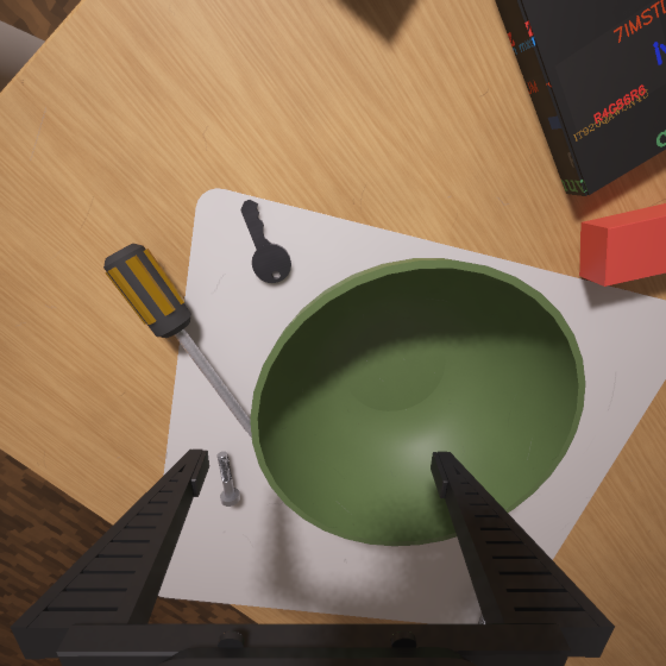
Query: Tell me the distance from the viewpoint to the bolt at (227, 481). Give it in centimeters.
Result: I'd estimate 23.7 centimeters.
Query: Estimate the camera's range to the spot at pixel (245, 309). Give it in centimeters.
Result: Roughly 20.6 centimeters.
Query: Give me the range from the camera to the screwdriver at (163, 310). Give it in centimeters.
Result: Close to 18.3 centimeters.
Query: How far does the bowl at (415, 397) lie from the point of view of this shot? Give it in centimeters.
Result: Looks like 22.8 centimeters.
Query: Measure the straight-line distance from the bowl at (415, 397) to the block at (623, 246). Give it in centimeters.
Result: My estimate is 12.2 centimeters.
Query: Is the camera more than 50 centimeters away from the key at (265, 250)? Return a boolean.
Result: false
